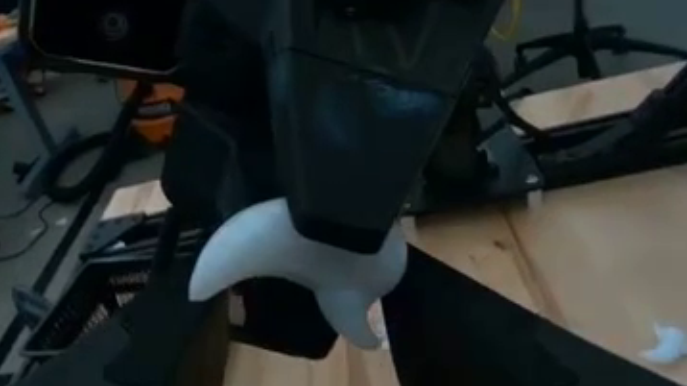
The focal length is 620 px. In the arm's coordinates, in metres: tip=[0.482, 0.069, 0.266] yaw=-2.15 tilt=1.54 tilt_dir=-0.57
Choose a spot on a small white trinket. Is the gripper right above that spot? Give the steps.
Small white trinket: at (296, 267)
Going straight down, the gripper lands at: (318, 271)
Gap right in the image ≈ -0.001 m
Gap up in the image ≈ -0.022 m
Image right, in the arm's axes = (cos(yaw), sin(yaw)) = (cos(-2.15), sin(-2.15)) = (-0.547, -0.837)
Image up, in the arm's axes = (-sin(yaw), cos(yaw)) = (0.837, -0.547)
Move = gap right × image right + gap up × image up = -0.001 × (-0.547, -0.837) + (-0.022) × (0.837, -0.547) = (-0.018, 0.013) m
Target = tip + move = (0.482, 0.069) + (-0.018, 0.013) = (0.464, 0.082) m
Distance to move = √((-0.018)² + 0.013²) = 0.022 m
Lined up (within 0.02 m)? 0.022 ≥ 0.02, so no
